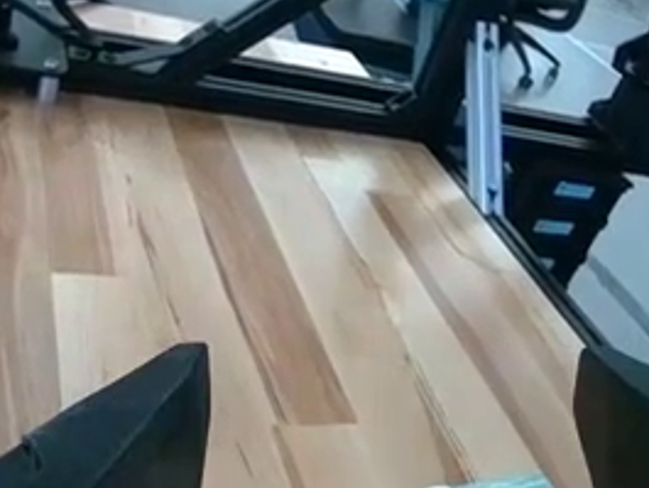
Prompt: Estimate the camera's range to the point at 104,160.
Response: 0.502m.

Prompt: Is the point at 540,118 or the point at 209,270 the nearer one?
Response: The point at 209,270.

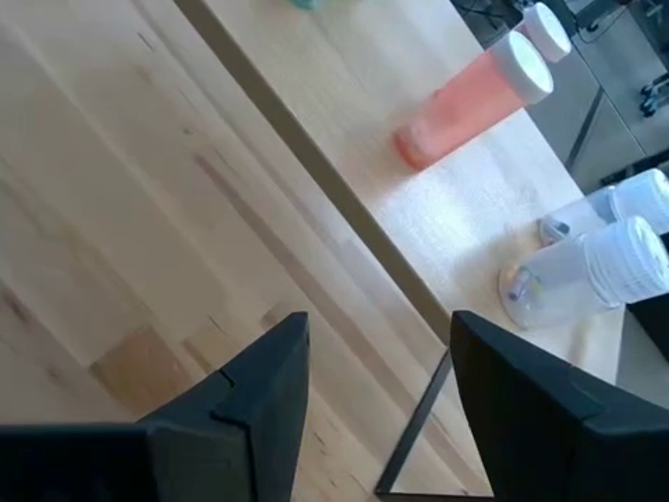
Prompt: Estimate the camera's range to the point at 70,258.
Response: 0.240m.

Prompt: Is the point at 290,476 or the point at 105,274 the nearer one?
Response: The point at 290,476.

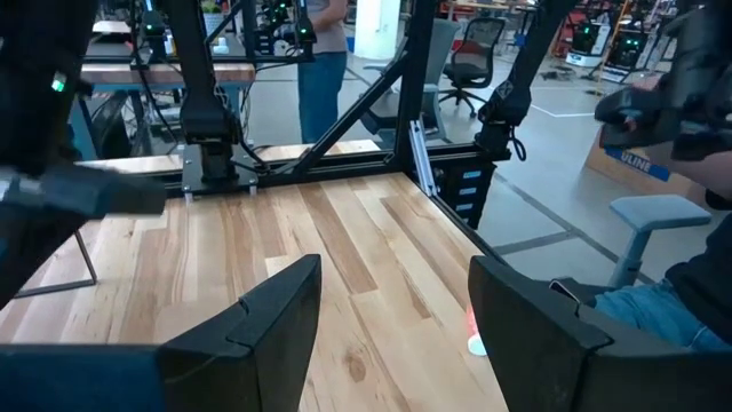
Prompt: Estimate the camera's range to the point at 487,46.
Response: 3.790m.

Prompt: Is the point at 562,262 or the point at 118,317 the nearer one?
Response: The point at 118,317.

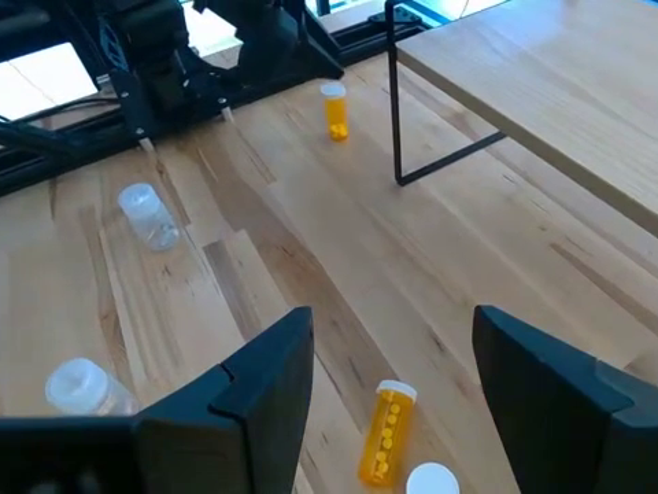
Prompt: Estimate the camera's range to the point at 540,420.
Response: 0.073m.

Prompt: Is the point at 525,431 or the point at 643,238 the nearer one?
Response: The point at 525,431.

